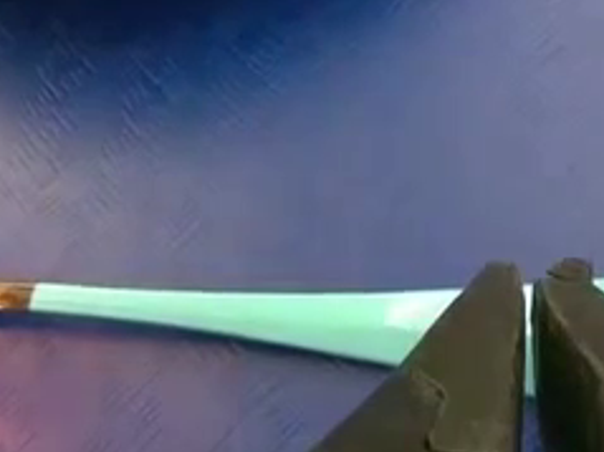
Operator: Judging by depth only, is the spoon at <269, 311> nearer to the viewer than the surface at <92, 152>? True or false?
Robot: True
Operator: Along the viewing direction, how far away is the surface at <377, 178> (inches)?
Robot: Approximately 6.0 in
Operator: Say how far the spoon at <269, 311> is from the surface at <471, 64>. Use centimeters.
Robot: Approximately 6.0 cm
